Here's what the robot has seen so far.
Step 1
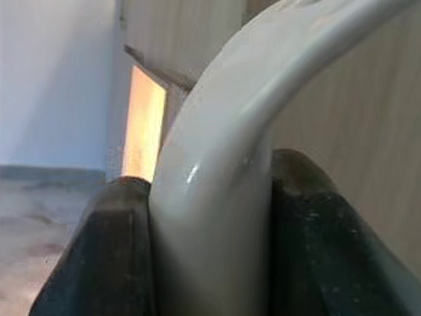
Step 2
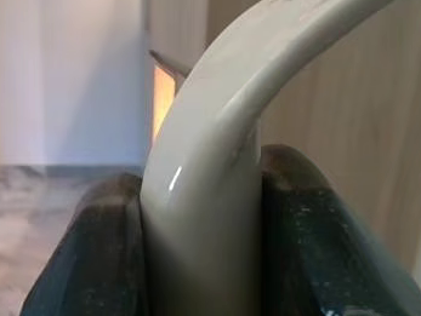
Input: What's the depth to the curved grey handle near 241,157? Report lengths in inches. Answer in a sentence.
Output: I'd estimate 2.9 inches.
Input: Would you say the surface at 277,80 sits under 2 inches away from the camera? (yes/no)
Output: No
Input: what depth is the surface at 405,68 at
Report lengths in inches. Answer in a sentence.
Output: It's roughly 40.0 inches from the lens.
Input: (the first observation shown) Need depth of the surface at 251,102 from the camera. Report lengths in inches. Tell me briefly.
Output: 2.7 inches.
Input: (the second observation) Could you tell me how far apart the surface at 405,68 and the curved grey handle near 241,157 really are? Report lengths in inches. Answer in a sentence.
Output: It's about 40.3 inches.
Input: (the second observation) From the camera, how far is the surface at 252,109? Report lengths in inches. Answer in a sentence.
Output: The depth is 2.9 inches.
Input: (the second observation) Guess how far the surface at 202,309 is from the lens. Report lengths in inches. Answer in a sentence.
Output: The camera is 3.0 inches from the surface at 202,309.
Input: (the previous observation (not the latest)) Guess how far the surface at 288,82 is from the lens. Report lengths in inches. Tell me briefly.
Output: About 2.7 inches.
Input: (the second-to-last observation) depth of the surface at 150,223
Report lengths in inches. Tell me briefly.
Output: Somewhere near 2.9 inches.
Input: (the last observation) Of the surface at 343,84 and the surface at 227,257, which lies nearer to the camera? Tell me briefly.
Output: Looks like the surface at 227,257.
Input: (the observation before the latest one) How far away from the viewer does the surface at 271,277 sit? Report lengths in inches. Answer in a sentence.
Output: The depth is 3.1 inches.
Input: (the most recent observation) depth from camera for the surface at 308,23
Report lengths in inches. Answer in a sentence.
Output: I'd estimate 2.8 inches.
